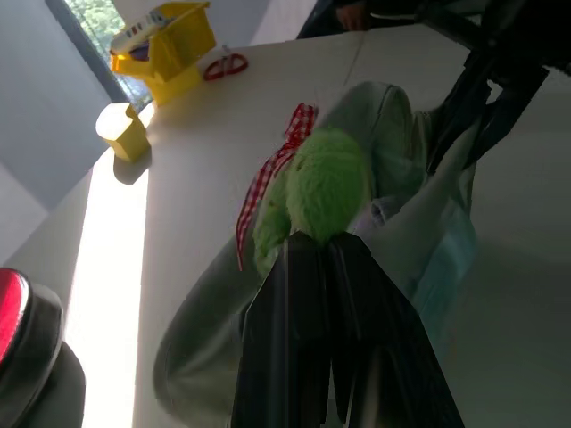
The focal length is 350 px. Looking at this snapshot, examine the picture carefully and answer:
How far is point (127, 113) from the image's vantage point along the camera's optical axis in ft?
1.924

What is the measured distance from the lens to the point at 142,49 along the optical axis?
0.608 m

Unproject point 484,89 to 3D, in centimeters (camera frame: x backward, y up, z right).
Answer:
(-19.4, 7.1, 11.1)

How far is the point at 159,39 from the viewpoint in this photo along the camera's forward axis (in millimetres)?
578

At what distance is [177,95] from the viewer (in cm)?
68.5

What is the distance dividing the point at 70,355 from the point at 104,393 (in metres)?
0.068

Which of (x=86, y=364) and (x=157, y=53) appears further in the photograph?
(x=157, y=53)

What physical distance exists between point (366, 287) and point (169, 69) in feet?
2.104

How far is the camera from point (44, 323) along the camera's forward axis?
0.309 m

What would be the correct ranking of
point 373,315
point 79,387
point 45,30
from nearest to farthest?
point 373,315
point 79,387
point 45,30

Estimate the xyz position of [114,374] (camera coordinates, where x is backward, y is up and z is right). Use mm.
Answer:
(-319, -144, -156)

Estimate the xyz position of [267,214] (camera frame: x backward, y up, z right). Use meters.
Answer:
(-0.117, 0.001, -0.006)

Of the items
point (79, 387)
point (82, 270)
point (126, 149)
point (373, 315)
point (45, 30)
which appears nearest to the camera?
point (373, 315)

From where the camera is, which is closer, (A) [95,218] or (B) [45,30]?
(A) [95,218]

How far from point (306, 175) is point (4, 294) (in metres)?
0.354

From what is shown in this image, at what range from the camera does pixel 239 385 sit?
0.058 metres

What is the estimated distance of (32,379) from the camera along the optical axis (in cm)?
28.7

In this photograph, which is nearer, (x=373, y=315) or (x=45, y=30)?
(x=373, y=315)

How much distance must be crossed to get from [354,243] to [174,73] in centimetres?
63.2

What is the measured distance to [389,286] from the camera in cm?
7.1

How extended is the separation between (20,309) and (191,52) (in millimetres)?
512

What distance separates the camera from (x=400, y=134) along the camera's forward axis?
0.180 meters

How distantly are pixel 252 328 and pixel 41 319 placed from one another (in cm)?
32.9
